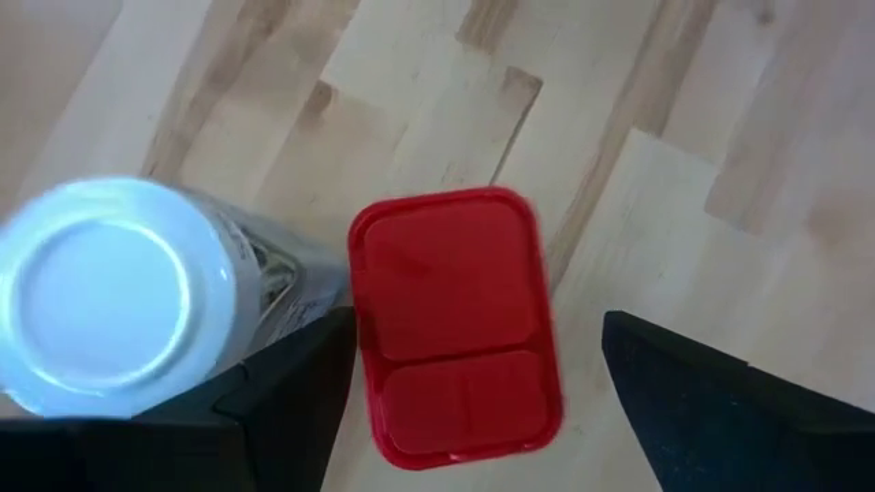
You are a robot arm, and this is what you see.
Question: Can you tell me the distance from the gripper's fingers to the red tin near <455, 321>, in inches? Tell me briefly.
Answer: The gap between the jaw tips and the red tin near <455, 321> is about 0.3 inches.

